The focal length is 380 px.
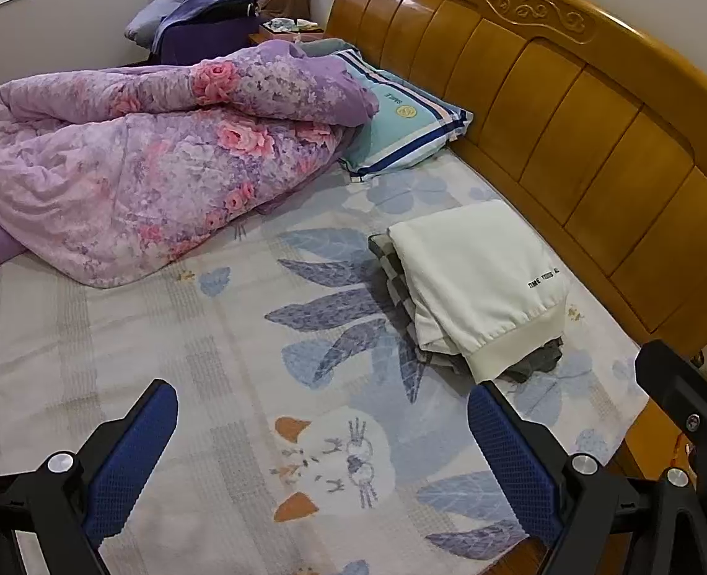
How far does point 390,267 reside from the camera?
0.676 meters

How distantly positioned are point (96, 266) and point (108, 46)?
259.4 cm

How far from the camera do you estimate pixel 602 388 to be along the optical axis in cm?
64.8

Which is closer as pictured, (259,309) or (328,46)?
(259,309)

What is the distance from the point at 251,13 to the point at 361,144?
1358 mm

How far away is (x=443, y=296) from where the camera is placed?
615mm

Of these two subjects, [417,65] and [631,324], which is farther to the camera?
[417,65]

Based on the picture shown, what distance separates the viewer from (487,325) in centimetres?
59.5

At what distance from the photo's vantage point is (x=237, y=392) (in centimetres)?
55.0

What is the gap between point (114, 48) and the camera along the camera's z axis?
2.012 metres

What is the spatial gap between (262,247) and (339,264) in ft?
0.516

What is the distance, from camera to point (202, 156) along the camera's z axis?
2.212 ft

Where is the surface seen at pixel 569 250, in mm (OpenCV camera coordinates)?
(540, -87, 838)

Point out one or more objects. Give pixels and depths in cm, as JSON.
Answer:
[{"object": "turquoise striped pillow", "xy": [402, 126], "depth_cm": 96.3}, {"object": "pale leaf-and-cat printed sheet", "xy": [223, 394], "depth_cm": 54.3}, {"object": "crumpled purple floral quilt", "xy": [124, 177], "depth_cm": 64.6}]

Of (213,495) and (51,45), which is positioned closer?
(213,495)

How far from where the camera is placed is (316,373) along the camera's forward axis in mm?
598

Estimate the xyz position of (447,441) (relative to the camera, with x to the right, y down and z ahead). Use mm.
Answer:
(153, 245, 563)

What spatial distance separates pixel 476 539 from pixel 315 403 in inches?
13.30
